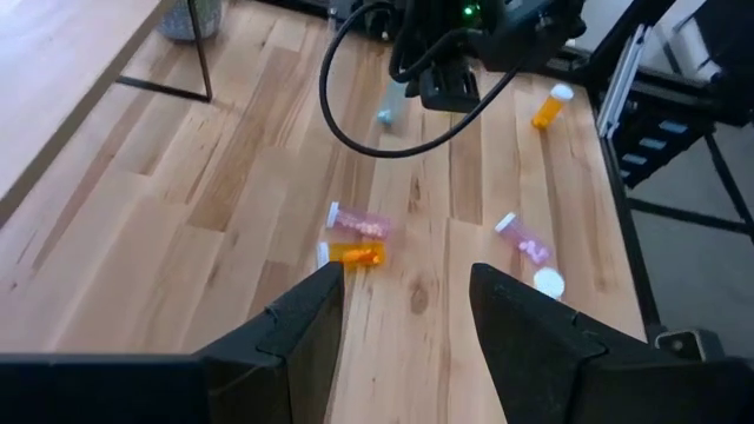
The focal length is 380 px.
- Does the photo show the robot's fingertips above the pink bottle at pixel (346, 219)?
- No.
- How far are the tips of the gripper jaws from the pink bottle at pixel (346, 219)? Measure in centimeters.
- 29.7 centimeters.
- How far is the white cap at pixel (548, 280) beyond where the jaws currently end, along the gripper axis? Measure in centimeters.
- 20.6 centimeters.
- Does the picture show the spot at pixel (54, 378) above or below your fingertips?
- Below.
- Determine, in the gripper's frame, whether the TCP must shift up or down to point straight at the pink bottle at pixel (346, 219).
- Down.
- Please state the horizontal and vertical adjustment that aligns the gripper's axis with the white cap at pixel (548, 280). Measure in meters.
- Right by 0.142 meters / down by 0.118 meters.
